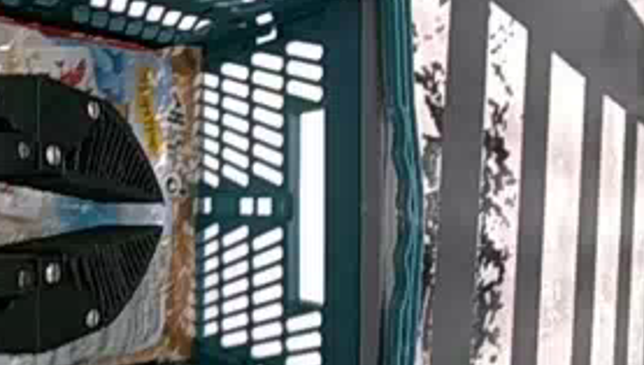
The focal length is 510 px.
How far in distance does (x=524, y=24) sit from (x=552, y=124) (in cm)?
58.8

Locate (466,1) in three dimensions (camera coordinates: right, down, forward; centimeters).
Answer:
(58.3, -73.3, 209.8)

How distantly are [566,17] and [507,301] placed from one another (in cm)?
166.8

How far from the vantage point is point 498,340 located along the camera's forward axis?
7.520 feet

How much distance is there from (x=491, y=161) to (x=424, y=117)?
1.828 feet

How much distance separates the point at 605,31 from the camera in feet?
11.390

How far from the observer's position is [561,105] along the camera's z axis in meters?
2.866

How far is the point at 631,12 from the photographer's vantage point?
3.952 metres

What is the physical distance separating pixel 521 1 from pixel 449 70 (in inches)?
31.66

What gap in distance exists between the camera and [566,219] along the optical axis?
2.932 m

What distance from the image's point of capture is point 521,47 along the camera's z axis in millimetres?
2492

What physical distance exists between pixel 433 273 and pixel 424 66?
768mm

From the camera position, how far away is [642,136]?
422.4cm

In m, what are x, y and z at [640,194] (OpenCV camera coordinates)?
(2.633, 0.100, 4.200)

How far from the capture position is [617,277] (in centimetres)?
369.9

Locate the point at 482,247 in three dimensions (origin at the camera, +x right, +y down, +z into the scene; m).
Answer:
(0.694, 0.284, 2.185)

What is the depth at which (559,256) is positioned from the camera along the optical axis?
2853 millimetres
